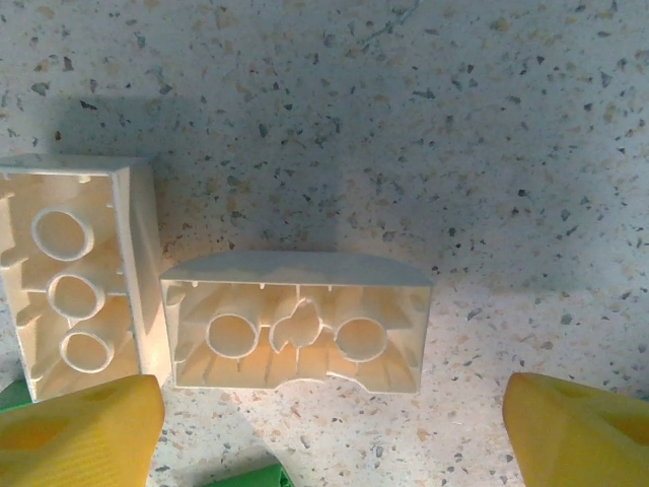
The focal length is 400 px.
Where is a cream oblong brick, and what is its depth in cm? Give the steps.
Pixel: (262, 320)
Opposite edges: (166, 317), (427, 324)
Span in the image = √((427 - 166)² + (324 - 317)²) = 261 px
True span ≈ 6.4 cm
Distance from the camera = focal length × true span / span in the image = 400 × 6.4 / 261 = 9.8 cm
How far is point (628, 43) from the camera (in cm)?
9.5
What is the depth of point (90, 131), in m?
0.10
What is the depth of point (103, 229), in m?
0.09
